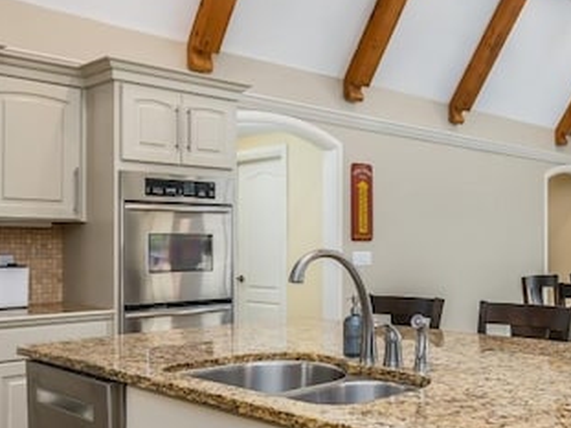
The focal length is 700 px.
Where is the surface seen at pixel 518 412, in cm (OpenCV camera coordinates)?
(49, 42, 139)

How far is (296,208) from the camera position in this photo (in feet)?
20.1

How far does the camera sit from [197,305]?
4225mm

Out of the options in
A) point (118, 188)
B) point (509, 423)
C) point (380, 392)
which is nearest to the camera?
point (509, 423)

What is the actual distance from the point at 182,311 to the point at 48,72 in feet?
4.80

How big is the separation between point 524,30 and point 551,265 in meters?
3.56

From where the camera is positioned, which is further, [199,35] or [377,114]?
[377,114]

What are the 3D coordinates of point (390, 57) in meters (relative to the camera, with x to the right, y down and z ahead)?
(0.86, -1.28, 5.74)

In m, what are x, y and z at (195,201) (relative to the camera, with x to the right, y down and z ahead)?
(-0.51, -0.07, 4.22)

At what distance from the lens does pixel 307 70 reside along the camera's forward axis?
5.38 m

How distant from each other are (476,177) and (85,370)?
5178 millimetres

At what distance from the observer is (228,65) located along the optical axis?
493cm

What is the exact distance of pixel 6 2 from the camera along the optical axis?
406 centimetres

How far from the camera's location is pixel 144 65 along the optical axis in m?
3.99

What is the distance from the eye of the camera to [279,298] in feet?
20.5

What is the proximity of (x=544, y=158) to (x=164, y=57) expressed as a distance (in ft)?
15.3

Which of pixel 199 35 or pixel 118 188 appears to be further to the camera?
pixel 199 35

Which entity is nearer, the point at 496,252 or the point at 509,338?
the point at 509,338

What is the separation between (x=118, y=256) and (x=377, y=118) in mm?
2707

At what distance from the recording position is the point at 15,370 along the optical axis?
362 cm

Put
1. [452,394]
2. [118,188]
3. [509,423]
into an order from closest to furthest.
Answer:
[509,423]
[452,394]
[118,188]

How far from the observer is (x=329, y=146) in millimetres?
5555

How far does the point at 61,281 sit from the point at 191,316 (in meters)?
0.79
